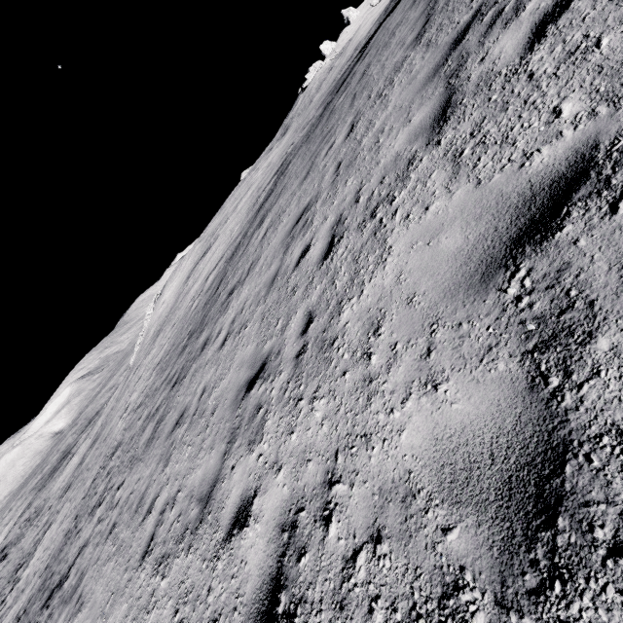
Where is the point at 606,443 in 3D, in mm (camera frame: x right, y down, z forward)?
(1265, 565, 1334)

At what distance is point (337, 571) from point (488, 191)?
122 inches

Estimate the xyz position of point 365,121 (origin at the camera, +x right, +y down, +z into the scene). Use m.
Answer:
(1.15, -4.06, 6.65)

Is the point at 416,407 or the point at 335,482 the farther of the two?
the point at 335,482

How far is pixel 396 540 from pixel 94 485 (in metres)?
18.9

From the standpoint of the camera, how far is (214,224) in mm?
35656

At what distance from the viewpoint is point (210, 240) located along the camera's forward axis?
31.8 metres

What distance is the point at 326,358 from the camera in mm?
3439

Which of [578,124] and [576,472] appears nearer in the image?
[576,472]

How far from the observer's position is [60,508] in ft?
82.0

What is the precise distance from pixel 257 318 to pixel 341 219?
2.62 metres

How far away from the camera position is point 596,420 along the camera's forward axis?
1.40 metres

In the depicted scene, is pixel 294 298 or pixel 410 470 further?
pixel 294 298

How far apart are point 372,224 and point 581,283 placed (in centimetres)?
263

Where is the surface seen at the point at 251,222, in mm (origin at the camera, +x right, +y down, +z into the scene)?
(-2862, -4258, 14891)

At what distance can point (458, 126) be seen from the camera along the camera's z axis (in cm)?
342

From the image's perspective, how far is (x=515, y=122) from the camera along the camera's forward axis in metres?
2.71

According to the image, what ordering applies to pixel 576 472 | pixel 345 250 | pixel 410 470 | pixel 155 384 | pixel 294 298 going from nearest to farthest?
1. pixel 576 472
2. pixel 410 470
3. pixel 345 250
4. pixel 294 298
5. pixel 155 384

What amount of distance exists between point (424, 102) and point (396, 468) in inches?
189

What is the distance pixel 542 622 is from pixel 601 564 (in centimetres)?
34

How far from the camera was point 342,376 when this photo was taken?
3064 millimetres

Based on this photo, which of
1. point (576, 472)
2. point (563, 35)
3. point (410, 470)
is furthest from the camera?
point (563, 35)

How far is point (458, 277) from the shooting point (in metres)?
2.43
